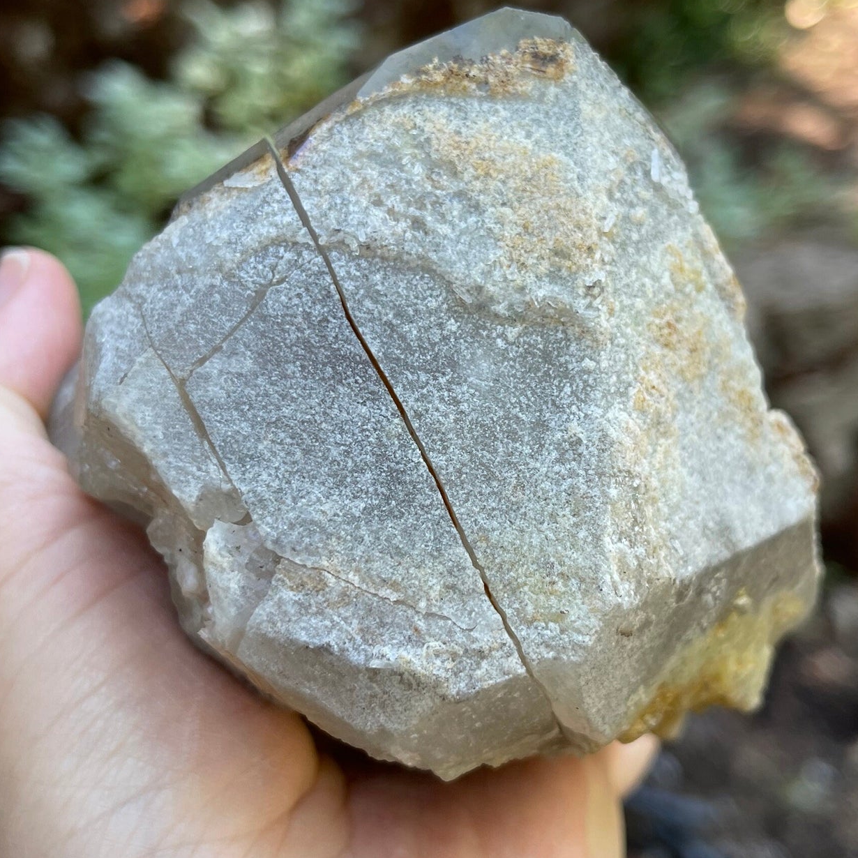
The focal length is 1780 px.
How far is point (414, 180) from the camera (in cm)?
23.5
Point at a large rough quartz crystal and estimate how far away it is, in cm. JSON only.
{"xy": [456, 414], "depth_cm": 22.9}
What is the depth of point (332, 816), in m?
0.272
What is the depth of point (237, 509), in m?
0.229
